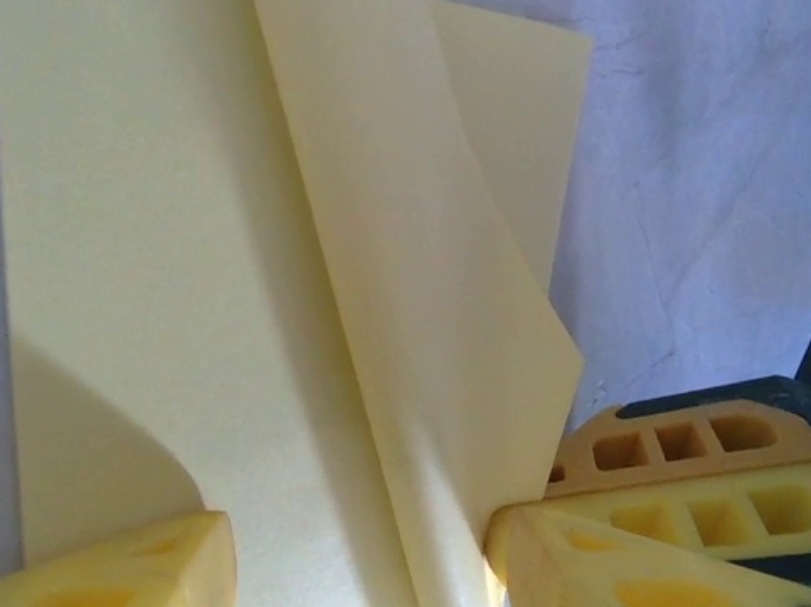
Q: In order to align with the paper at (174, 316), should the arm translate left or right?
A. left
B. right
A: A
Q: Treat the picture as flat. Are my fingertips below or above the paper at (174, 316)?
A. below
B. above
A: A
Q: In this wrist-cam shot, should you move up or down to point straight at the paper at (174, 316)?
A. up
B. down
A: A
